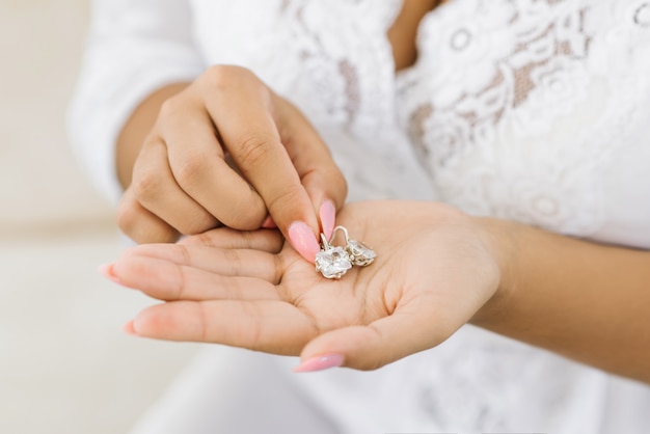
**Checking: how far is the pair of earring at (342, 255) from my camera right now? [meters] Digits only.**
0.45

**Checking: how far is the surface at (357, 117) from my camera right now? [meters] Digits only.**
0.57

**Checking: how far is the surface at (192, 299) from my camera right now? [meters] Digits only.**
0.40

**Checking: how far is the surface at (318, 249) from my camera right now? [meters] Digits only.**
0.46

**Checking: how far is the surface at (268, 157) from my camera right now? [meters] Digits only.**
0.47

**What distance is there between the pair of earring at (342, 255) and the surface at (268, 157)? [meters] Digits only.**
0.06

